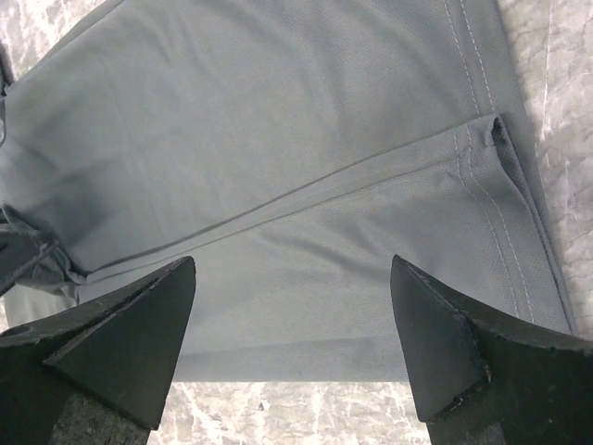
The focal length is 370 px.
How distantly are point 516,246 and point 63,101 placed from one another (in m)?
0.353

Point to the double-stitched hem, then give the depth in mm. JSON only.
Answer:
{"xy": [482, 185], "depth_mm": 182}

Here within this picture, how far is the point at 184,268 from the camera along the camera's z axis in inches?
5.34

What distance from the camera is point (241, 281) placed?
0.272 metres

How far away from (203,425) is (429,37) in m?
0.368

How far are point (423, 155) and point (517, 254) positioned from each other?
0.069m

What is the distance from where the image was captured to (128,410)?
0.093 m

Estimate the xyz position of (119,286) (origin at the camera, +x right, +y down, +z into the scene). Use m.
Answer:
(-0.175, 0.063, 0.344)

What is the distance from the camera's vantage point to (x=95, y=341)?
0.079 m

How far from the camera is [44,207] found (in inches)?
14.27

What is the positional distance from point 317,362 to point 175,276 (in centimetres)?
16.8

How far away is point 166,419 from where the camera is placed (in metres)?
0.374

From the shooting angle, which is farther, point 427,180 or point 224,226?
point 224,226

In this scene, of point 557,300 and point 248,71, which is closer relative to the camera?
point 557,300

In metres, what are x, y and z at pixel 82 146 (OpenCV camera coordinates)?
(-0.190, -0.063, 0.311)

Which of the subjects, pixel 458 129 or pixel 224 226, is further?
pixel 224 226

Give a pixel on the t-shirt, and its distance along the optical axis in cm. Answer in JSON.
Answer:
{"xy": [279, 139], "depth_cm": 22.6}

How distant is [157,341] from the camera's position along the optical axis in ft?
0.366

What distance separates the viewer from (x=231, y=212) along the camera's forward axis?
25.8 cm
